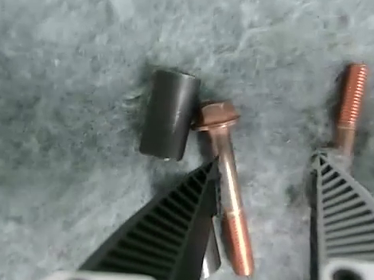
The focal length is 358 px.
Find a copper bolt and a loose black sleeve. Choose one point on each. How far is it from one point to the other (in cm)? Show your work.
Copper bolt: at (227, 190), depth ≈ 14.5 cm
Loose black sleeve: at (169, 114), depth ≈ 13.6 cm
Offset in the image plane ≈ 3.8 cm
Depth offset = 14.5 - 13.6 = 0.9 cm
Straight-line distance = sqrt(offset in the image plane^2 + depth offset^2) = sqrt(3.8^2 + 0.9^2) = 3.9 cm
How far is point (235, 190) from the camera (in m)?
0.145
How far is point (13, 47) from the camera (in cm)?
14.1
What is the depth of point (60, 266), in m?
0.143
